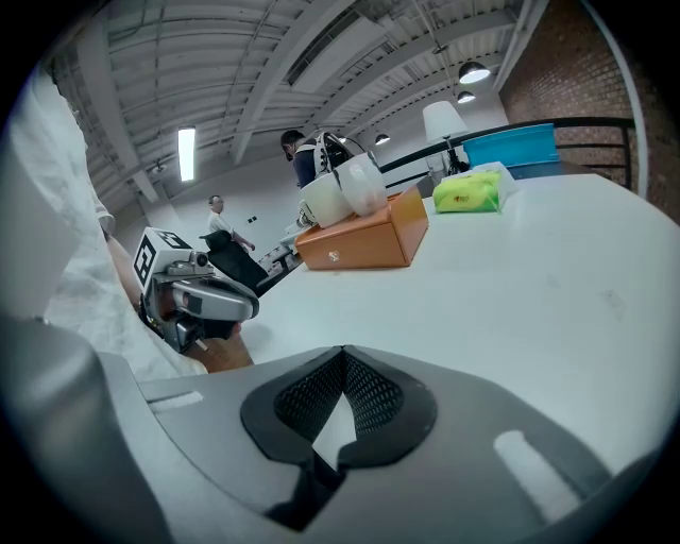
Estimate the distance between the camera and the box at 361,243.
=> ~0.23 m
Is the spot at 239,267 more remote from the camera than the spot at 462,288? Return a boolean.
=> true
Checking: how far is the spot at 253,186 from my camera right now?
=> ~3.17 m
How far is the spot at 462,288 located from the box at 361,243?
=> ~0.14 m
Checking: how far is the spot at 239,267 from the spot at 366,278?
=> ~1.34 m
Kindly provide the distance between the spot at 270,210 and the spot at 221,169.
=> ~1.47 m
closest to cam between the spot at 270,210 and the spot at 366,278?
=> the spot at 366,278
